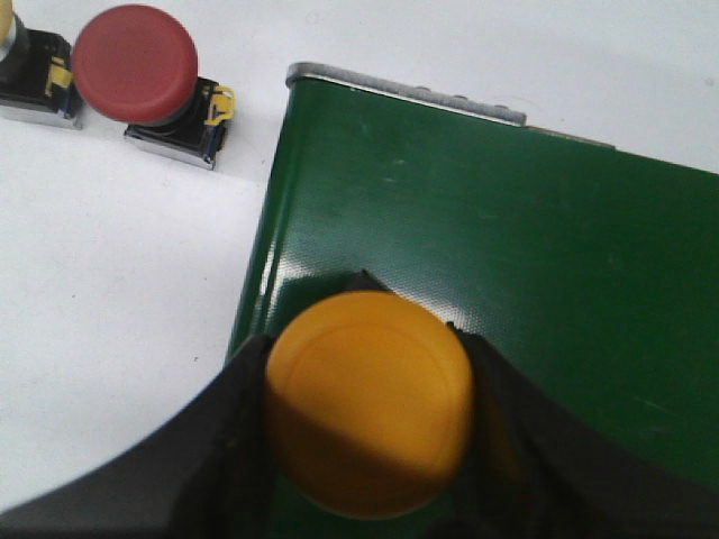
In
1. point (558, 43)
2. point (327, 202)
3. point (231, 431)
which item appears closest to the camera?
point (231, 431)

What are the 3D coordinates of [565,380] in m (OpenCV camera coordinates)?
(0.066, 0.044, 0.180)

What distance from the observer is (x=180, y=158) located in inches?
9.42

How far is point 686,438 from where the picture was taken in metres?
0.18

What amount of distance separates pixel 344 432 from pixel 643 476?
1.89 inches

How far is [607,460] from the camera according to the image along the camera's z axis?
0.07 m

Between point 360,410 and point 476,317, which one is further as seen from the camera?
point 476,317

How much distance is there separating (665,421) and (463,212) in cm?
9.4

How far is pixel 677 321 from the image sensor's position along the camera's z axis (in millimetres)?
184

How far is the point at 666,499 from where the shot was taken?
6.3 centimetres

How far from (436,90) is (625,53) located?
95 mm

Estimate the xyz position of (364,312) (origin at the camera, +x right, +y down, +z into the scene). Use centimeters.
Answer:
(0.1, 1.3, 10.5)

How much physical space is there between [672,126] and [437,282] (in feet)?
0.55

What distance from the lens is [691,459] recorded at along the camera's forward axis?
7.08 inches

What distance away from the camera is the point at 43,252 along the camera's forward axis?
23.7 centimetres

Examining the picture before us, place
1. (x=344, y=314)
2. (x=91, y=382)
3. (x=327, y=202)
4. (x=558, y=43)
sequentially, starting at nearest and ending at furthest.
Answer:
(x=344, y=314) < (x=327, y=202) < (x=91, y=382) < (x=558, y=43)

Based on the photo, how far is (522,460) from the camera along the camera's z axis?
0.08 metres

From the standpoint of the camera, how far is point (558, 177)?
18.5 centimetres

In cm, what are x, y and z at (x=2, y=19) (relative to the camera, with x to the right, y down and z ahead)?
(-11.1, -7.0, 17.2)

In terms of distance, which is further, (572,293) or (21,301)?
(21,301)

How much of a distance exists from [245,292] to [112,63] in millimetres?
82

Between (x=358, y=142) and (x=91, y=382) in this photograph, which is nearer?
(x=358, y=142)

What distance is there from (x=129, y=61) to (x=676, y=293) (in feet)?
0.63
